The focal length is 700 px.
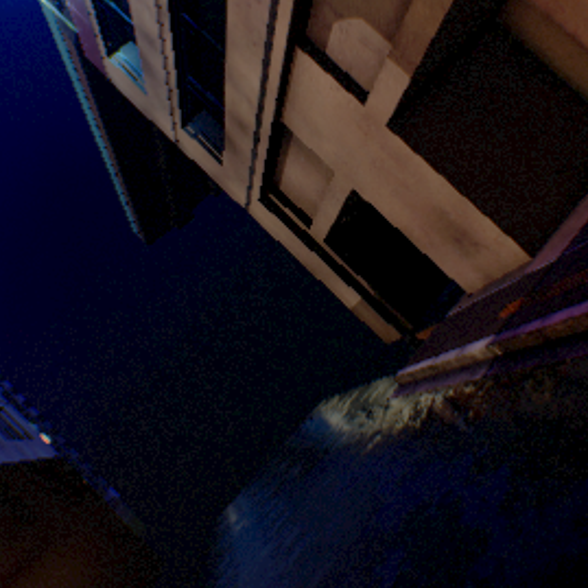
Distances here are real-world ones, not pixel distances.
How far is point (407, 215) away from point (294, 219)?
6.14 m

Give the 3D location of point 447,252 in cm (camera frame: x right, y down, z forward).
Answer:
(303, -87, 1358)

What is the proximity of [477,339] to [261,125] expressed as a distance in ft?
23.9

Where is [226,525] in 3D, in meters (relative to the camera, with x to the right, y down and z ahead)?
(-1.93, 6.73, 22.24)

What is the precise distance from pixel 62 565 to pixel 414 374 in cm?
1244

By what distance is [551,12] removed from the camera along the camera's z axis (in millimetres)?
6613

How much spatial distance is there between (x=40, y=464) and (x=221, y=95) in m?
15.0

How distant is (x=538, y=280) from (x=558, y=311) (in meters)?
2.10

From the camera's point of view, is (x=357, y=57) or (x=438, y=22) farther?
(x=357, y=57)

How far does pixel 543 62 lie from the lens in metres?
12.0

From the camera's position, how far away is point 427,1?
8283 millimetres

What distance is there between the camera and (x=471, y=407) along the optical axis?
8.61m

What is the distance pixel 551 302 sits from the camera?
26.5ft

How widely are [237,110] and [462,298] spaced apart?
21.0ft

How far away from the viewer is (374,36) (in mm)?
10155

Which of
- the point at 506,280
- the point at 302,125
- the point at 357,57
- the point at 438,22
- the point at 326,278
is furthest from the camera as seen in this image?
the point at 326,278

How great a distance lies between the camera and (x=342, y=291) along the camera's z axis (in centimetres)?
2011

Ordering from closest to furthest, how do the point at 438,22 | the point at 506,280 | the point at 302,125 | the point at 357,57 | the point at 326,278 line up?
the point at 438,22 < the point at 357,57 < the point at 506,280 < the point at 302,125 < the point at 326,278

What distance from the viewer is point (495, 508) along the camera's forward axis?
5777 mm

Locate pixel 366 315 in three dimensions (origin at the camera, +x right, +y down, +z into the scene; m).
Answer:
(2.12, 0.51, 20.16)

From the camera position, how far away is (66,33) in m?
42.6

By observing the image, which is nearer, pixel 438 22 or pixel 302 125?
pixel 438 22
